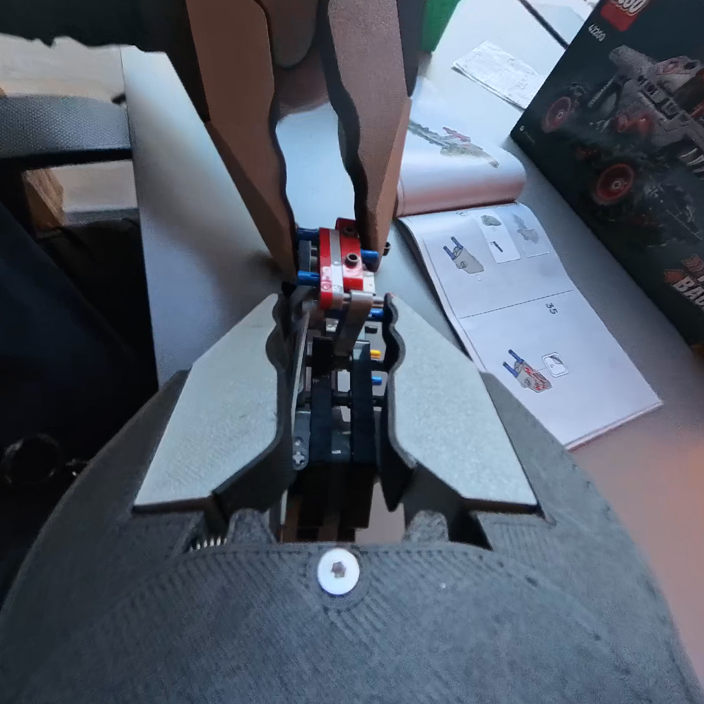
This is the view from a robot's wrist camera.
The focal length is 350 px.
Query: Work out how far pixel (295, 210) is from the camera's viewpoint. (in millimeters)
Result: 253 mm
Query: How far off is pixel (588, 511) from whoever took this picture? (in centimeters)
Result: 6.6 cm
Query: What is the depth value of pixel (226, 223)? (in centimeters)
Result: 23.3 cm
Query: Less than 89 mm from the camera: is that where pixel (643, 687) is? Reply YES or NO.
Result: YES
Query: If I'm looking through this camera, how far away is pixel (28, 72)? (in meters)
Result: 1.225 m
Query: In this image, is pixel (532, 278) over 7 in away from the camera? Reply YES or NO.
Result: YES
